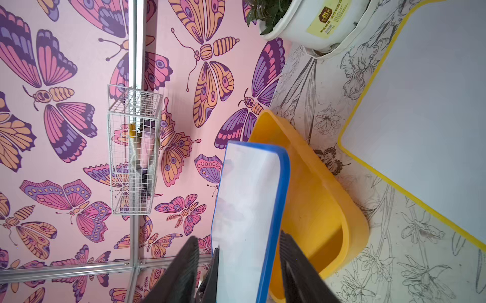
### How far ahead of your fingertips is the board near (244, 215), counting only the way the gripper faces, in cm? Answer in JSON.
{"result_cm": 6.4}

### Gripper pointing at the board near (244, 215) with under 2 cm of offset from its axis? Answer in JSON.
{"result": false}

